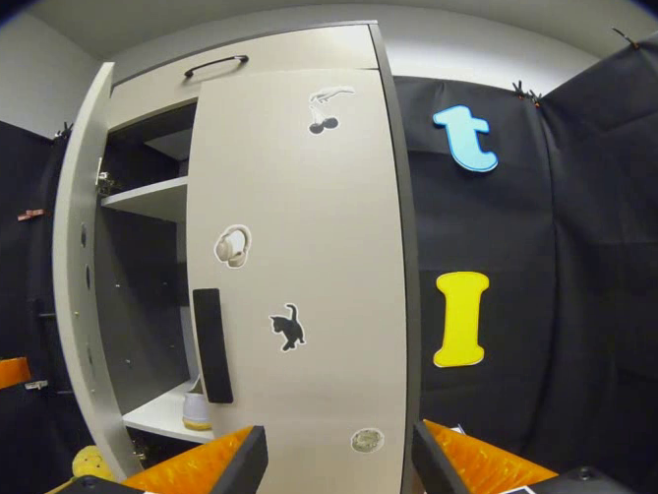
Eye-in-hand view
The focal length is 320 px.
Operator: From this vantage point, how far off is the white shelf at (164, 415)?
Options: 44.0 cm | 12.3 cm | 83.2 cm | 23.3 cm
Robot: 44.0 cm
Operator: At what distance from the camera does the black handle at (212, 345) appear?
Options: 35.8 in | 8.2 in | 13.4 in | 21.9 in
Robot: 13.4 in
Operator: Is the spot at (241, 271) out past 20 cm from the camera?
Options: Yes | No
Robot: Yes
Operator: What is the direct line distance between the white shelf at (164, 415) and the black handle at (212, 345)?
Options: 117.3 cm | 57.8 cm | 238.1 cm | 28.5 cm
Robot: 28.5 cm
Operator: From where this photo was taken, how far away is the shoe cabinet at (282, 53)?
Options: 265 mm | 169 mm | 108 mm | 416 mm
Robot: 416 mm
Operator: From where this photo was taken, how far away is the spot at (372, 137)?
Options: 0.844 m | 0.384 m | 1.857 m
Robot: 0.384 m
